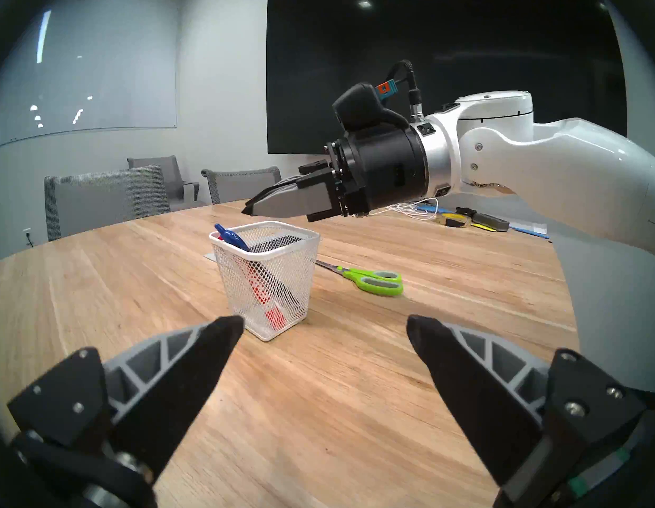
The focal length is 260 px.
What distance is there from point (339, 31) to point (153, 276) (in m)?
1.288

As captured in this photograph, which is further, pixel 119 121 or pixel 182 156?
pixel 182 156

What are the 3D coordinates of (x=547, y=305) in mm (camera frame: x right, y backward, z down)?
(348, -358, 82)

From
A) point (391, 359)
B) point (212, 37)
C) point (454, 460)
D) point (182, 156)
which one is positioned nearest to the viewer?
point (454, 460)

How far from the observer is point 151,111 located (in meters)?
2.017

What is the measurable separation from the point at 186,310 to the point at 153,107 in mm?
2583

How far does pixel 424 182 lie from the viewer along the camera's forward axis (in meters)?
0.227

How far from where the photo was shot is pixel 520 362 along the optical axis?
6.7 cm

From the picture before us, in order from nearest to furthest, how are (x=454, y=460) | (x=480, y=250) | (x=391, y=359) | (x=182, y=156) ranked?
(x=454, y=460) → (x=391, y=359) → (x=480, y=250) → (x=182, y=156)

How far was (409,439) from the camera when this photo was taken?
0.588 ft

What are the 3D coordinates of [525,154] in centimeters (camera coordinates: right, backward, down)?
(15.9, -18.1, -7.9)

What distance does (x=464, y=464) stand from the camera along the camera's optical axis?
0.511 ft

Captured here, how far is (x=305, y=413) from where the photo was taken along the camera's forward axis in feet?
0.657

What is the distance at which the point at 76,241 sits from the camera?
571 millimetres

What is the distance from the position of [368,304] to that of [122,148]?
2590 millimetres

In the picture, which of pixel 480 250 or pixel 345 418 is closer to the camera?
pixel 345 418

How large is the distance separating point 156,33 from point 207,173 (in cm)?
206.5

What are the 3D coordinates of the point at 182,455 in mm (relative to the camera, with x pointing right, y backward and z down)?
(-104, -156, 145)

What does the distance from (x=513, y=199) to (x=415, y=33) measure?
77.8cm

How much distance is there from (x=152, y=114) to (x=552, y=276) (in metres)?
2.881

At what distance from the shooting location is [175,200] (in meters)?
2.298

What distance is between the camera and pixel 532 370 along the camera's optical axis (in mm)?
62

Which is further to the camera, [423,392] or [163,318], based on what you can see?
[163,318]
